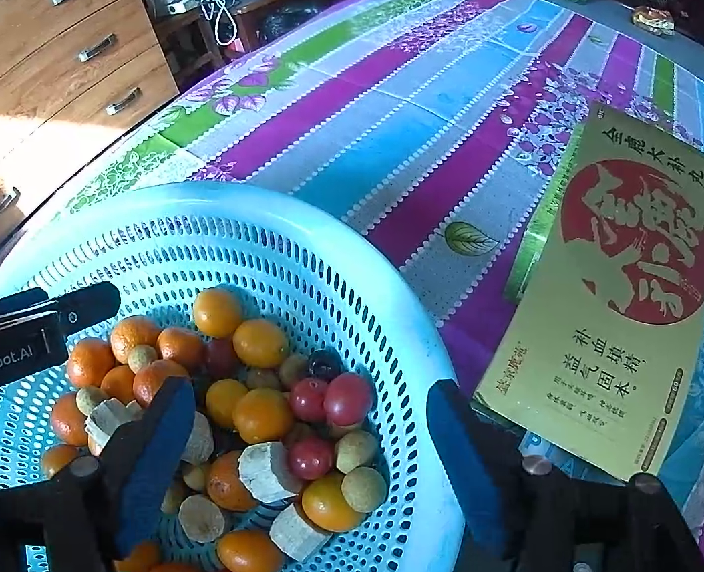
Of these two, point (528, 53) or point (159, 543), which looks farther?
point (528, 53)

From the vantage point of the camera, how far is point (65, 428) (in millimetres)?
238

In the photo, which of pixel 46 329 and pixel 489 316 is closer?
pixel 46 329

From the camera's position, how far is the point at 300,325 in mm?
289

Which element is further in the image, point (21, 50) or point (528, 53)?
point (21, 50)

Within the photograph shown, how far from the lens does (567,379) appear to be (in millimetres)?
188

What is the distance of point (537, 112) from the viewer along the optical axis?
45.2 centimetres

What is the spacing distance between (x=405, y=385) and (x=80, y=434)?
0.771 ft

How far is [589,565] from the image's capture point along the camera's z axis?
0.470ft

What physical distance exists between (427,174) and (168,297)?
27.0 centimetres

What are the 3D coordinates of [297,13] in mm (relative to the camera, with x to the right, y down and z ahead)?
(-153, -866, 1094)

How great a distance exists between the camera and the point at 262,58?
54.8cm

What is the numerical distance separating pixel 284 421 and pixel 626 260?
224mm

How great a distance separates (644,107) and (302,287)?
58.9 cm

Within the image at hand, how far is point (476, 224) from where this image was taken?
36.5cm

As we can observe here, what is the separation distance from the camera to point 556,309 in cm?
20.3

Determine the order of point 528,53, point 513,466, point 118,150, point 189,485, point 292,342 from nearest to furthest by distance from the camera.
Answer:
1. point 513,466
2. point 189,485
3. point 292,342
4. point 118,150
5. point 528,53

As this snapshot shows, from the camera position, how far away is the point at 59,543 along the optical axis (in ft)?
0.149

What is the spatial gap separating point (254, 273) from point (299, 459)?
0.133 metres

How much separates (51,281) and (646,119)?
2.402 ft

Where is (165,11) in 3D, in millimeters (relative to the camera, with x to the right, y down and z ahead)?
(-531, -815, 922)

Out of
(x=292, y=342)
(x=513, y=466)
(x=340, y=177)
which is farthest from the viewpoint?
(x=340, y=177)

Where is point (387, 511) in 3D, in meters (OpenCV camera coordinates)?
(0.021, 0.117, 0.191)
